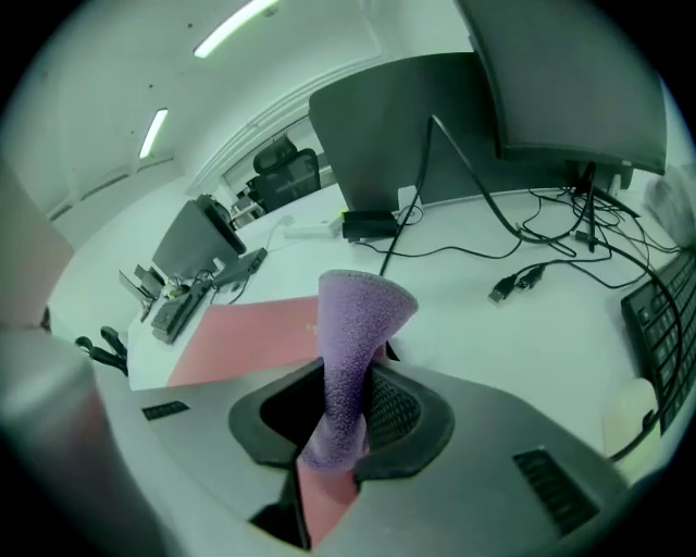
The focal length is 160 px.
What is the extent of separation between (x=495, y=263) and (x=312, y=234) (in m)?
0.359

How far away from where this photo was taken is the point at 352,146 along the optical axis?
0.224 metres

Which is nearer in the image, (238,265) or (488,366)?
(488,366)

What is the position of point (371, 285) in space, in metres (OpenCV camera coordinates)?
(0.014, 0.006, 0.095)

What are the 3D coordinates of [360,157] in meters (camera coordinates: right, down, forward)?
(0.023, -0.192, 0.236)

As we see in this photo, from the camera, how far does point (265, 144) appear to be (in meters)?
2.701

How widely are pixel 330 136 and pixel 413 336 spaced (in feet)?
0.990

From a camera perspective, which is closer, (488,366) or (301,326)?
(488,366)

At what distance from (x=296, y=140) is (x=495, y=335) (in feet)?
12.682

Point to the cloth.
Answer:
[353,327]

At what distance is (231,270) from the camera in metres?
0.425

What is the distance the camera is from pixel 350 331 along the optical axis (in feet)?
0.280

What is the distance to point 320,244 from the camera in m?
0.358

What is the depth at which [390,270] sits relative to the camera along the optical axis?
0.218 metres

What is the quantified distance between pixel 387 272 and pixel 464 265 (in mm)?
98

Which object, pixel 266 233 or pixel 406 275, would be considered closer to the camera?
pixel 406 275

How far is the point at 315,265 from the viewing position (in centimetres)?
29.9

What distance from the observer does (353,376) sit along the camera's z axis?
3.07 inches
